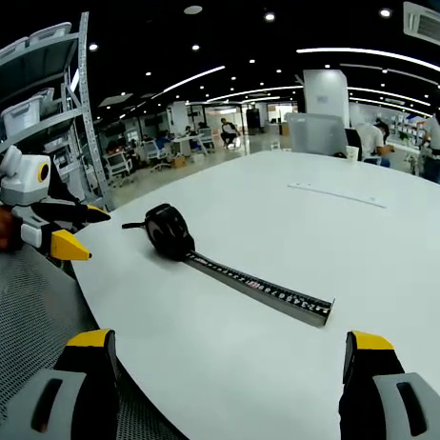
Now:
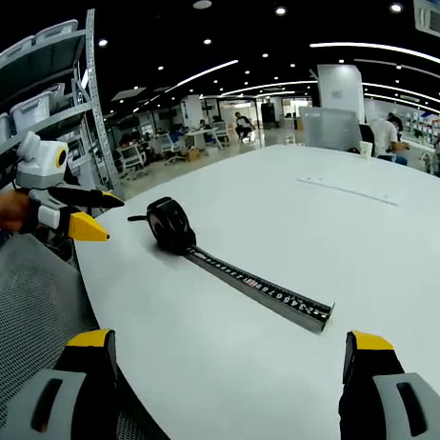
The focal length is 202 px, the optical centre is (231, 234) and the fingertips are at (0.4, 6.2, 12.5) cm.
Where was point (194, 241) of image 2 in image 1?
[193, 247]
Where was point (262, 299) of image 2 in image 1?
[265, 299]
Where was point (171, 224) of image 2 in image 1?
[171, 230]
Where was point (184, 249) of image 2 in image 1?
[183, 254]
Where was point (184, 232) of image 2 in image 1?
[183, 238]
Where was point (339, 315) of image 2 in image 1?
[338, 310]
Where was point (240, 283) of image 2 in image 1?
[242, 285]
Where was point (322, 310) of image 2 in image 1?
[323, 306]
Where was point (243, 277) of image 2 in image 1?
[245, 280]
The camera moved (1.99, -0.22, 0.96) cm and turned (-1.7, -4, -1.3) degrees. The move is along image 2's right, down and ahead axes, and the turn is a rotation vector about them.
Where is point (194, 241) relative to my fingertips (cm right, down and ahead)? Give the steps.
Same point in image 1: (193, 247)
Lens distortion: small
Corrected for the turn = (193, 247) rotated by (1.7, 4, 1.3) degrees = (207, 240)
Shift in x = 207 - 194 = 13 px
Pixels from centre = 207 - 231 = -24 px
Depth = (focal length · move right - pixels from centre · move ahead) / shift = (202 · 1.99 - (-24) · 0.96) / 13 = (401.98 - (-23.04)) / 13 = 425.02 / 13 = 32.7 cm
Right of the camera = (x - centre x) · depth / focal length = (194 - 231) · 32.7 / 202 = -6.0 cm
Down from the camera = (y - centre y) · depth / focal length = (241 - 234) · 32.7 / 202 = 1.1 cm
From the fingertips = (right, down, depth) - fingertips = (-6.0, 1.1, 32.7) - (0.4, 6.2, 12.5) = (-6.4, -5.1, 20.2) cm
Is that point where the fingertips would close? no
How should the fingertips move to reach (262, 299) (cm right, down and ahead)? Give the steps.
Same point in image 1: (265, 299)
Lens distortion: small
Corrected for the turn = (265, 299) rotated by (1.7, 4, 1.3) degrees = (278, 294)
Shift in x = 278 - 262 = 16 px
Pixels from centre = 278 - 231 = 47 px
Depth = (focal length · move right - pixels from centre · move ahead) / shift = (202 · 1.99 - 47 · 0.96) / 16 = (401.98 - 45.12) / 16 = 356.86 / 16 = 22.3 cm
Right of the camera ≈ 3.6 cm
Down from the camera ≈ 7.6 cm
From the fingertips = (right, down, depth) - fingertips = (3.6, 7.6, 22.3) - (0.4, 6.2, 12.5) = (3.2, 1.4, 9.8) cm
Is that point where the fingertips would close? no
